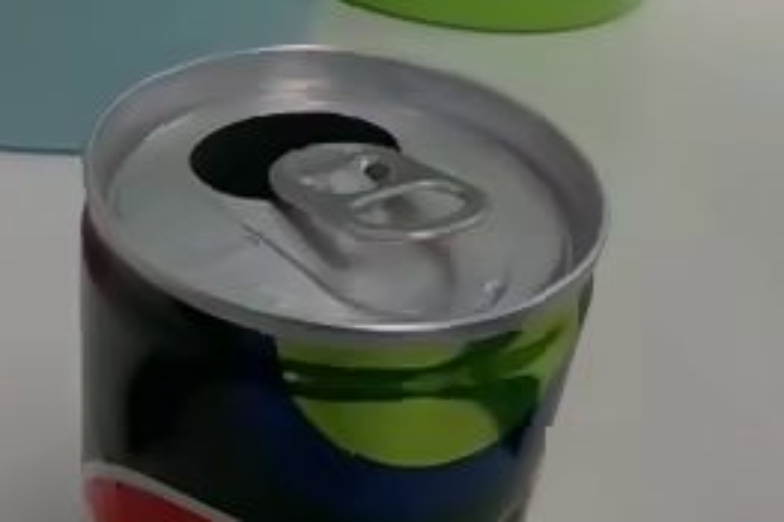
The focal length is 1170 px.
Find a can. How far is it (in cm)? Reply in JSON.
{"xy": [335, 469], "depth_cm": 10.6}
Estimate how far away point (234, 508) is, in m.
0.111
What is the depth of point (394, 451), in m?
0.105
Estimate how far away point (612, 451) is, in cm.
23.4
